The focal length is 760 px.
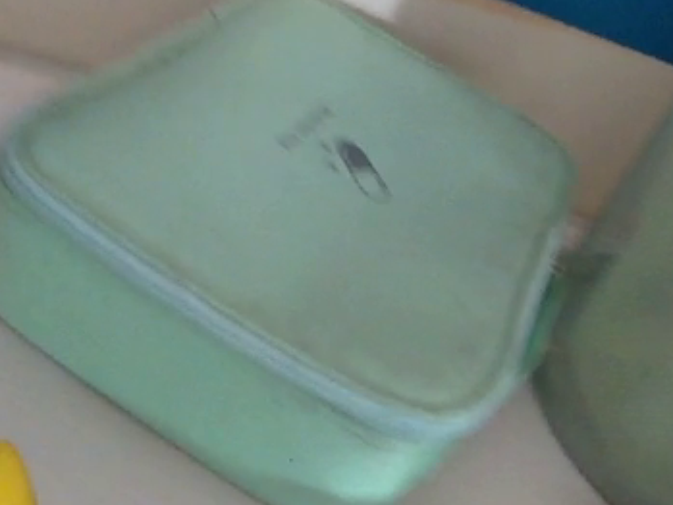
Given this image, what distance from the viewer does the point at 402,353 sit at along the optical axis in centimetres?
29.4

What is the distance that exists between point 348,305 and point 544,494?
163 millimetres

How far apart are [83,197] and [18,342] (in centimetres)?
9.1

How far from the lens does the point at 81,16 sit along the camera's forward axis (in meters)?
0.482

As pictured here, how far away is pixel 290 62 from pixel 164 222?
144 mm

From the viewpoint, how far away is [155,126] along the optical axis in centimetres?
33.1

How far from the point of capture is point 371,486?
1.007ft

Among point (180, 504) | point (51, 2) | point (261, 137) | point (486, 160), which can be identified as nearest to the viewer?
point (180, 504)

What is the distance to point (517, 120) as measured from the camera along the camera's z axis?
44.7cm

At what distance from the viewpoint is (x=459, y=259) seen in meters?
0.347

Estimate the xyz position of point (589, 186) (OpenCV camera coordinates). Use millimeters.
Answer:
(199, -52, 580)

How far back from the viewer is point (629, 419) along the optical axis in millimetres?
350

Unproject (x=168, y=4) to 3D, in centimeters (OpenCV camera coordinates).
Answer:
(-10.5, -15.7, 47.6)

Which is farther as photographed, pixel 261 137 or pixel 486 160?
pixel 486 160

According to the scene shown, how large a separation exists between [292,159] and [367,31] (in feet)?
0.459

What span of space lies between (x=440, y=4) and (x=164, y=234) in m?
0.271

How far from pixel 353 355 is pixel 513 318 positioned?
0.084m

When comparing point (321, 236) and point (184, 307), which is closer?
point (184, 307)

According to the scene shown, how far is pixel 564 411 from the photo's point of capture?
1.280ft

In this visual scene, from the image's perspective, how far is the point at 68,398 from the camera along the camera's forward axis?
1.098 feet

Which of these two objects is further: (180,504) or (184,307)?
(180,504)

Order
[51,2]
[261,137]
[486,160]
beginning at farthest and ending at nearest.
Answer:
1. [51,2]
2. [486,160]
3. [261,137]

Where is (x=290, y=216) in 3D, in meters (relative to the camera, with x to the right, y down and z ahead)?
(-0.019, -0.016, 0.327)
